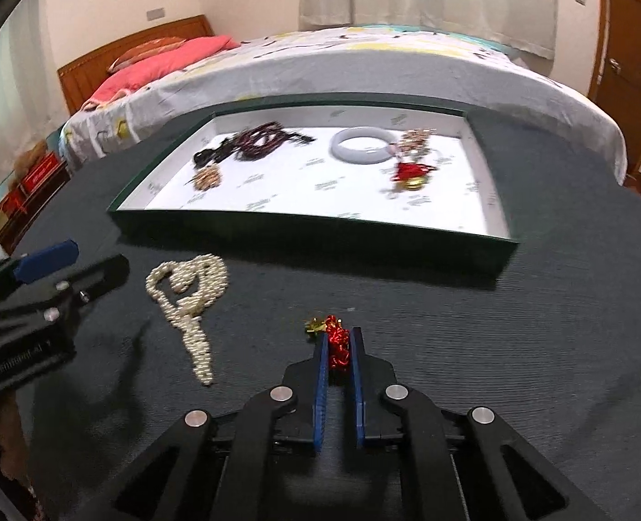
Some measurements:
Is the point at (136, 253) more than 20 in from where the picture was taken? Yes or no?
no
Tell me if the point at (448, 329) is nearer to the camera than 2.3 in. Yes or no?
no
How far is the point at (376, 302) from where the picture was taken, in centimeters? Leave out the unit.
15.5
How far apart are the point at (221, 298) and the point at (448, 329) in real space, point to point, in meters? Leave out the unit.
0.137
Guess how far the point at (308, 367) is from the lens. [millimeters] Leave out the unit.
91
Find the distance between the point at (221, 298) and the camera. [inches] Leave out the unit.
6.7
